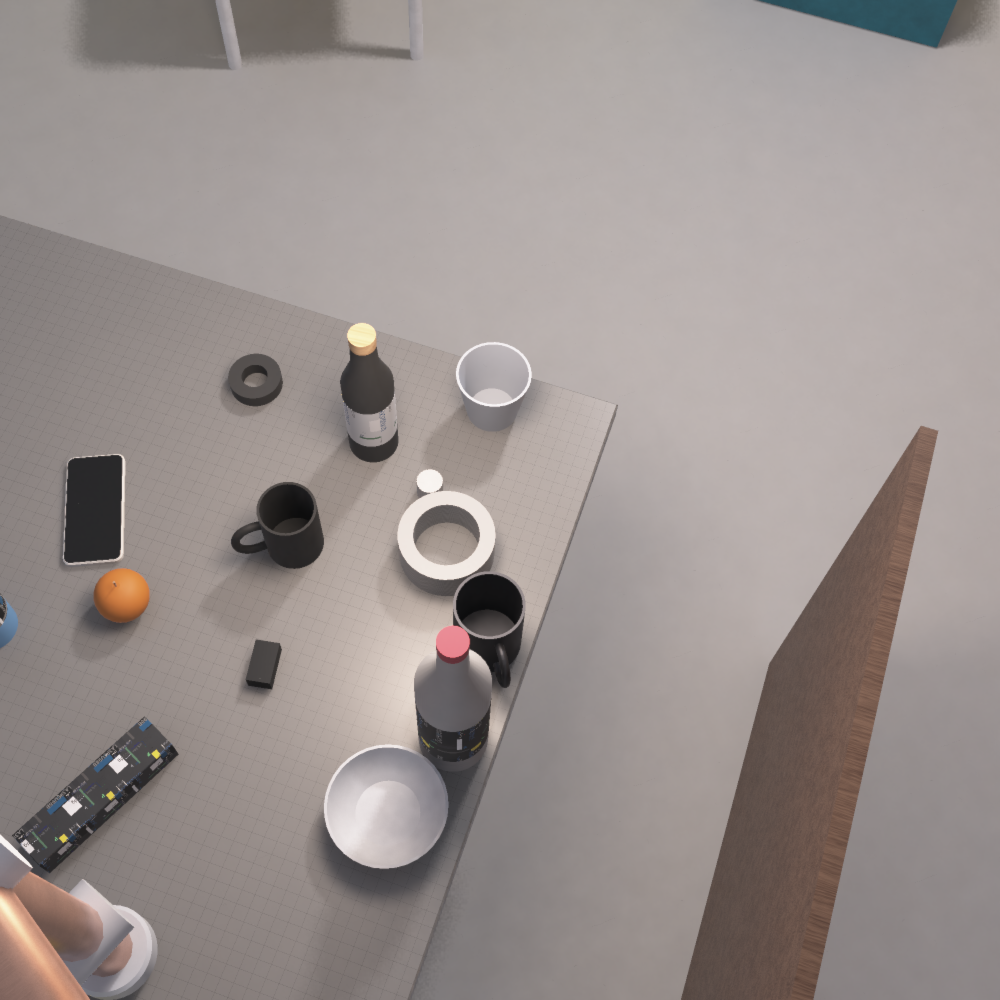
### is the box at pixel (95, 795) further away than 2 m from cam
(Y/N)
N.

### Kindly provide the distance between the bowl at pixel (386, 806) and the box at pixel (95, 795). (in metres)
0.3 m.

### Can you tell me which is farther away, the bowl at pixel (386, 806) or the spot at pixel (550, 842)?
The spot at pixel (550, 842).

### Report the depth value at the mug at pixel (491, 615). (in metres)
1.5 m.

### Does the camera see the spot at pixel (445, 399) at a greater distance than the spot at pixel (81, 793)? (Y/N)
Y.

